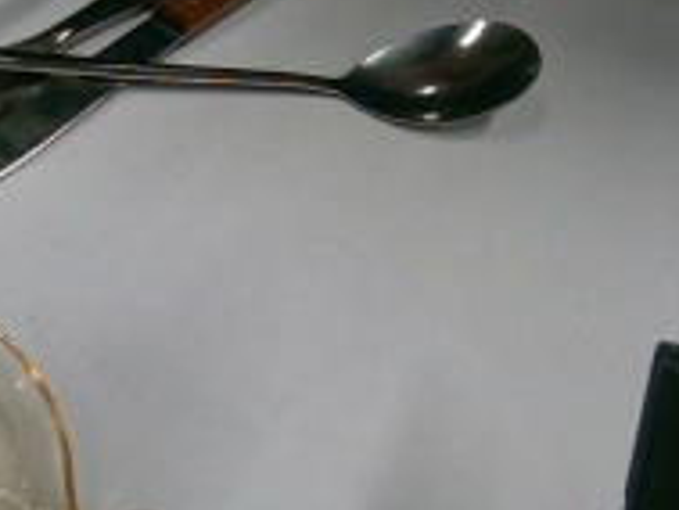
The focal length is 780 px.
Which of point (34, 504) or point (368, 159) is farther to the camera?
point (368, 159)

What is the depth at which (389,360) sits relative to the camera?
0.543 feet

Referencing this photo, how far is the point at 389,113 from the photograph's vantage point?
0.723ft

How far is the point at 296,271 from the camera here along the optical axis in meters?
0.18

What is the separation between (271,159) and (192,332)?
0.06 metres

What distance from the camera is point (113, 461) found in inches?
5.27

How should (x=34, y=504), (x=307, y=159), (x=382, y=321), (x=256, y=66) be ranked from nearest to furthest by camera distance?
(x=34, y=504)
(x=382, y=321)
(x=307, y=159)
(x=256, y=66)

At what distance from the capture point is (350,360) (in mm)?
163

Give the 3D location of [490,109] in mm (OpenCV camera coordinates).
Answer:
(38, -38, 219)

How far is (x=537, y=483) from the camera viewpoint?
15.4cm

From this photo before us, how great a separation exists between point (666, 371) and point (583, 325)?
0.10 metres

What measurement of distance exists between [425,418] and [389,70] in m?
0.11

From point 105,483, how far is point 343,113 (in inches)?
4.97

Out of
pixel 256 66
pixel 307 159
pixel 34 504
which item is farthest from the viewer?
pixel 256 66

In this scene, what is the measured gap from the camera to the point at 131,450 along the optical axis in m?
0.14

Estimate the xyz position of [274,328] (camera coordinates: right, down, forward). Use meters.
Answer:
(-0.014, 0.015, 0.164)

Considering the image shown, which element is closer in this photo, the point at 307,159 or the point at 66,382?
the point at 66,382

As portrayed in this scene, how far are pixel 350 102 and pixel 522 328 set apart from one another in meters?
0.08

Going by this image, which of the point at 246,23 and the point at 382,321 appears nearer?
the point at 382,321

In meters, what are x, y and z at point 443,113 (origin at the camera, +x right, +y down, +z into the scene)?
(0.026, -0.037, 0.220)

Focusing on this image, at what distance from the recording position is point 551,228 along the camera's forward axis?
0.21 m

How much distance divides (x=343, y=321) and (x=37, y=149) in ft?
0.28

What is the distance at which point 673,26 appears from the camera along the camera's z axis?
29.2 cm
